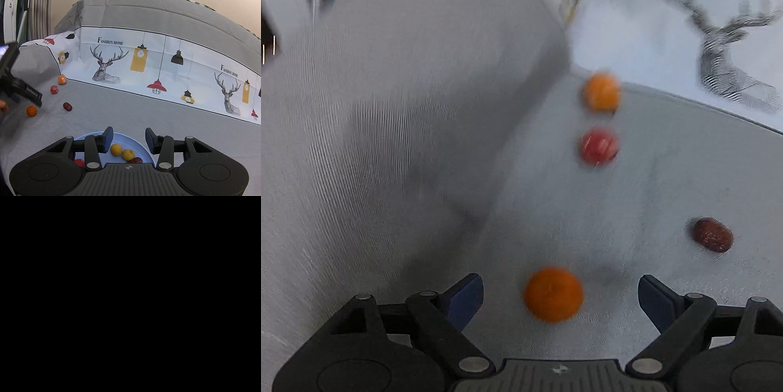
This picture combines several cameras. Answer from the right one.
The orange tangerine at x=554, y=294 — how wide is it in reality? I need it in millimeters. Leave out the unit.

39

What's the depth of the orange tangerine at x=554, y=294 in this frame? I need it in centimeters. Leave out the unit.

18.3

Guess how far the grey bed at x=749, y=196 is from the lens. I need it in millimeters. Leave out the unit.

242

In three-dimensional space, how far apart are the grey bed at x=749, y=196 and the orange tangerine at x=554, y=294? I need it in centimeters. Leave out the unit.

20.5

